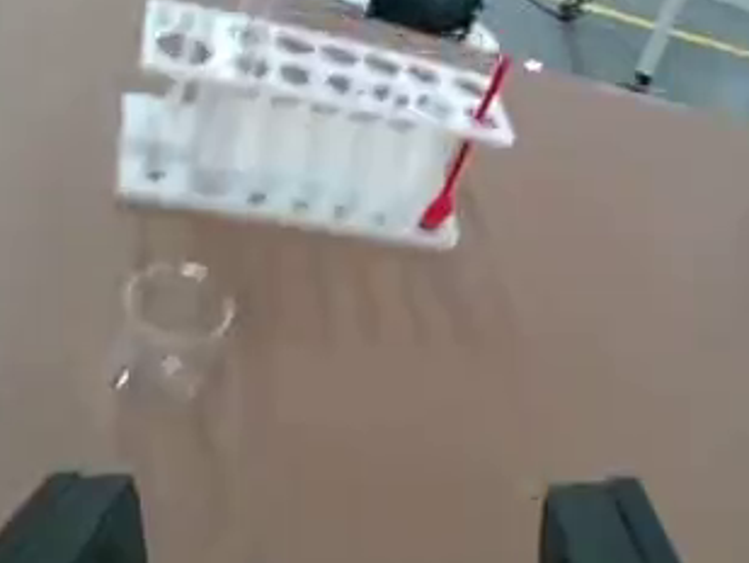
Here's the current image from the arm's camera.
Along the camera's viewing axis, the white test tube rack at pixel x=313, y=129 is 56.8 centimetres out.
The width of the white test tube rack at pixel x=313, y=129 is 11.7 centimetres.
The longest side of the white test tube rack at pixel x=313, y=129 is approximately 21.5 centimetres.
